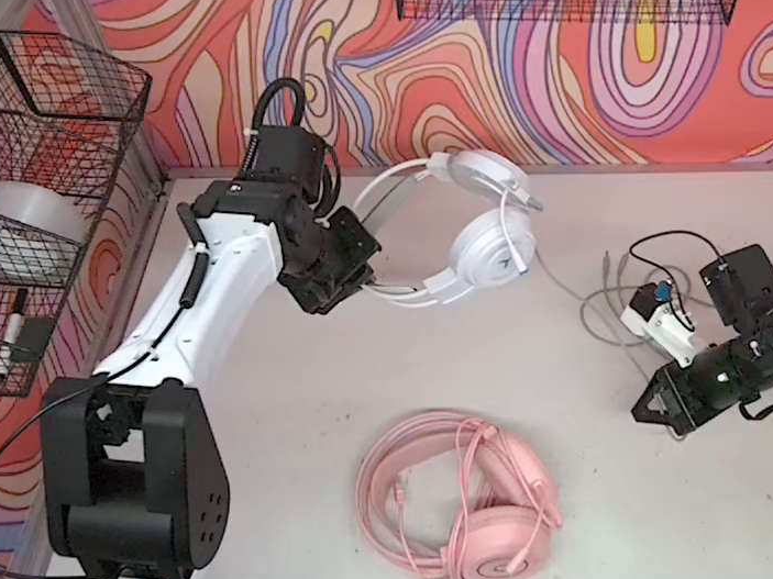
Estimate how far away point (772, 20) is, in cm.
111.0
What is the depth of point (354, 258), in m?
0.813
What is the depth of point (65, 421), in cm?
47.4
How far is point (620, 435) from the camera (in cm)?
96.0
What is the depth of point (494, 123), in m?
1.221
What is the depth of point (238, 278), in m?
0.588
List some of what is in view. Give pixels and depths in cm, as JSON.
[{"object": "pink headphones", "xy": [504, 529], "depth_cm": 79.1}, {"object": "grey tape roll", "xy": [28, 232], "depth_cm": 70.7}]
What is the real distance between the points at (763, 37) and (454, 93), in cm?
44.5
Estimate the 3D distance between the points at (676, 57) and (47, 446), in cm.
93.0
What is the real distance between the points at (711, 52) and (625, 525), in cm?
65.8
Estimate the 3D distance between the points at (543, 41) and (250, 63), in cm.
41.4
